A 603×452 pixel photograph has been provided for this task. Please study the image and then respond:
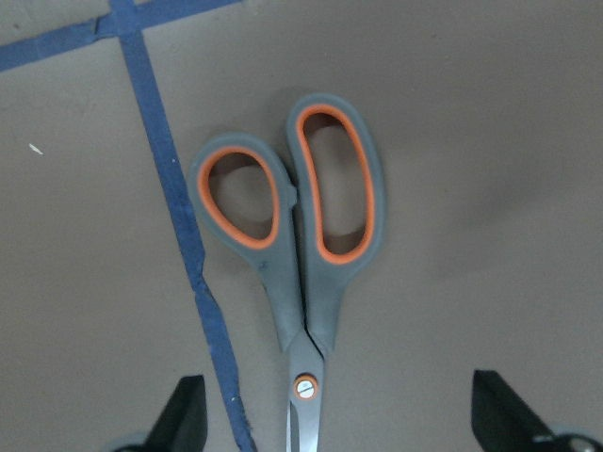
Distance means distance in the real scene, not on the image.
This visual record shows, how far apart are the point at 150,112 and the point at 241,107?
0.04m

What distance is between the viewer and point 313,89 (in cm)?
17.8

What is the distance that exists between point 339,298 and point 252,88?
0.09 meters

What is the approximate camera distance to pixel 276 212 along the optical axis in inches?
6.96

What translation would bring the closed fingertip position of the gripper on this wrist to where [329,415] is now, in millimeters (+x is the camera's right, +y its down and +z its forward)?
(-1, 25, 32)

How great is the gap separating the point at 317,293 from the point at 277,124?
7.1 centimetres

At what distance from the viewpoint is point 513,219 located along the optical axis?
0.18 meters

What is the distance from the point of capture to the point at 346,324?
18.7 centimetres

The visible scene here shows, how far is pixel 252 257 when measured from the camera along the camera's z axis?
0.582 ft

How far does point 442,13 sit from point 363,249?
10.0 cm

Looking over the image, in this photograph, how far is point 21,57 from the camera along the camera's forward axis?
18.0 centimetres

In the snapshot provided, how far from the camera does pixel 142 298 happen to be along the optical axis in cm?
18.8

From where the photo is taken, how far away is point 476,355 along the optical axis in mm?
187

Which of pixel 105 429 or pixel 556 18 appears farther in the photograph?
pixel 105 429

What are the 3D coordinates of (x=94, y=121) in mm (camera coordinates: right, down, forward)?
(-89, -42, 182)

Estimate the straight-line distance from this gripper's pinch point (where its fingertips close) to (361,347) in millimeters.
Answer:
31

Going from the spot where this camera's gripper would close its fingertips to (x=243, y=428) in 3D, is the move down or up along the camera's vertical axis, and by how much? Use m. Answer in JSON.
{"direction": "down", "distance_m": 0.031}

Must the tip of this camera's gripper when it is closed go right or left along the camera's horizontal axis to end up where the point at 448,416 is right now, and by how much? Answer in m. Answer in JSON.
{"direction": "right", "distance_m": 0.051}

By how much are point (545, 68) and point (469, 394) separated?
14.0cm

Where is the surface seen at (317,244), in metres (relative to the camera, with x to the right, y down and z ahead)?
(0.004, 0.009, 0.177)

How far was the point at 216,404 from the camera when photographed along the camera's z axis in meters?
0.19

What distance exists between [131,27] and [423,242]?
0.491ft

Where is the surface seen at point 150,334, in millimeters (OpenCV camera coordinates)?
(-68, 49, 190)
